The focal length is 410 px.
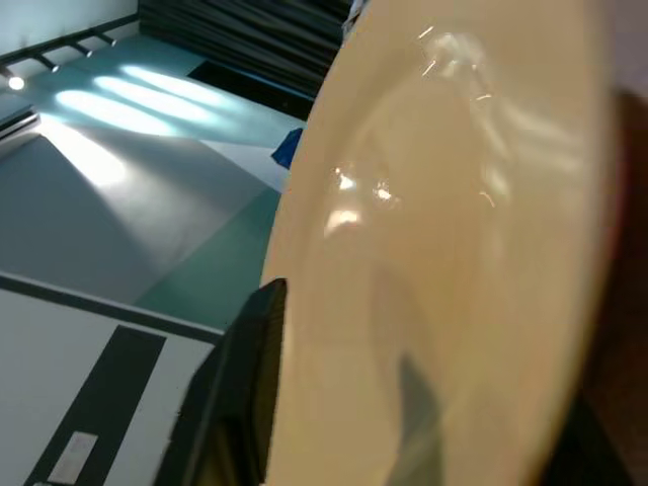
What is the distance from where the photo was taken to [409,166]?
0.496 ft

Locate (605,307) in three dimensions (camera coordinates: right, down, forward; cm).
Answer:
(8.1, 2.0, 11.8)

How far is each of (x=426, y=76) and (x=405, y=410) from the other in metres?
0.12

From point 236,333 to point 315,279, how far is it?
4.58 inches

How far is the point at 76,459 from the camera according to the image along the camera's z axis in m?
1.19

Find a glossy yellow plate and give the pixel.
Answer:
(446, 253)

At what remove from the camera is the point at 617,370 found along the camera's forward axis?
0.369 feet

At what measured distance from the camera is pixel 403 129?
6.20 inches

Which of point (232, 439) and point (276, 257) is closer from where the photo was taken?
point (232, 439)

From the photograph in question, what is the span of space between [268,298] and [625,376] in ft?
0.33

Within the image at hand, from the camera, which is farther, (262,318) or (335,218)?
(335,218)

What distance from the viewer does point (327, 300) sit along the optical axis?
18.8cm

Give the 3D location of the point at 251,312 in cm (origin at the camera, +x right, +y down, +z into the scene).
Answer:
(-1.6, 1.6, 9.1)

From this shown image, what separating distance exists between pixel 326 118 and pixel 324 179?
3.8 cm

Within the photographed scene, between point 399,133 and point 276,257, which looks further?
point 276,257

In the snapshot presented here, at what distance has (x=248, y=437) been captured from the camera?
0.07m

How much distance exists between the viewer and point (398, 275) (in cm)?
14.4

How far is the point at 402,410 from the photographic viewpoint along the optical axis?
0.415ft
